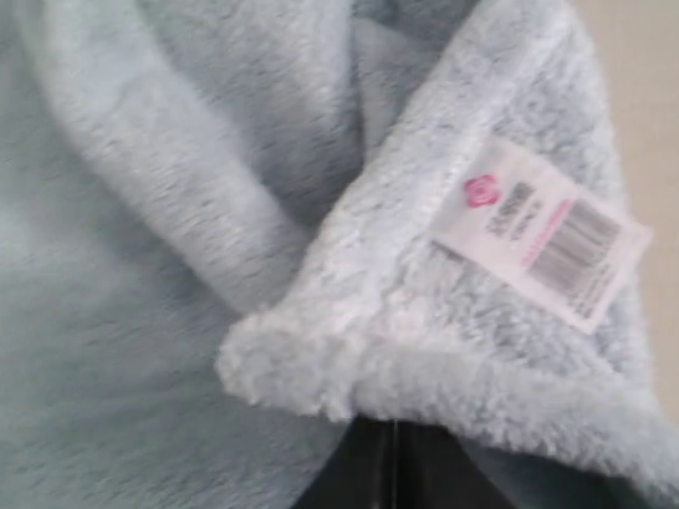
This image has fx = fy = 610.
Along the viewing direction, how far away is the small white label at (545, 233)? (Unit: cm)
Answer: About 14.2 cm from the camera.
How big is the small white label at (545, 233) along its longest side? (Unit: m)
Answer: 0.043 m.
